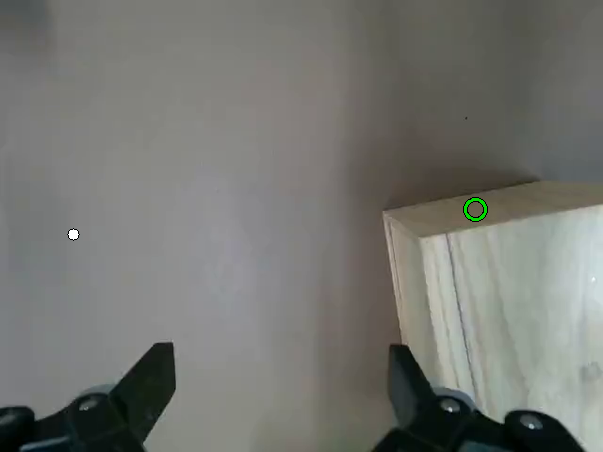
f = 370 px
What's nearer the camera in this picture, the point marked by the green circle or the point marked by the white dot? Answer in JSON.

{"estimate": "point marked by the green circle"}

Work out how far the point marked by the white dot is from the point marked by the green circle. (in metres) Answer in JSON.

{"estimate_m": 0.601}

